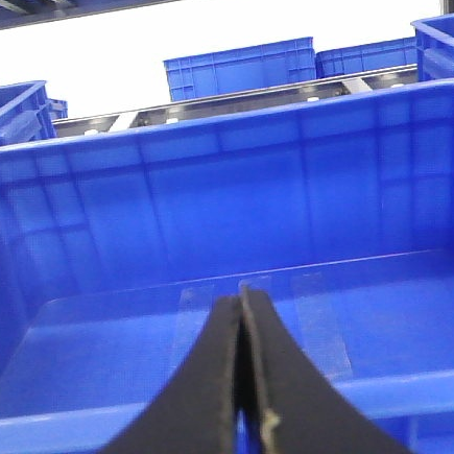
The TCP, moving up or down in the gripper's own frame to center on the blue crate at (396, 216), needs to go 10.8 cm down.
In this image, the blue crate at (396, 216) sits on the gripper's right.
